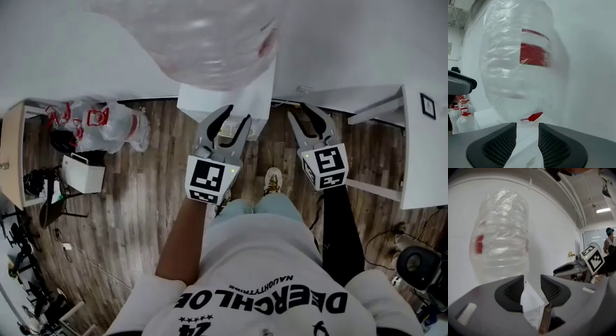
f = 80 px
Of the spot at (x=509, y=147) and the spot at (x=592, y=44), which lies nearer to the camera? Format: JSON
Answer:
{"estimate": "spot at (x=509, y=147)"}
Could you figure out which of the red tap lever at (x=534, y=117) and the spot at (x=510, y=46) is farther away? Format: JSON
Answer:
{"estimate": "red tap lever at (x=534, y=117)"}
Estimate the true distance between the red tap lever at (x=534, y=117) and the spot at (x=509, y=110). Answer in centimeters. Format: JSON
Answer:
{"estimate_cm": 8.1}
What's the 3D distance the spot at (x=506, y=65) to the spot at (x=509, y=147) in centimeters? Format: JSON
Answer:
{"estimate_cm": 16.7}
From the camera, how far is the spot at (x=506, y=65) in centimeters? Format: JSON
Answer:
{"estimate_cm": 19.0}
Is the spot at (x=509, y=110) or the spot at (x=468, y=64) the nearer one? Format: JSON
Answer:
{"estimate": "spot at (x=509, y=110)"}
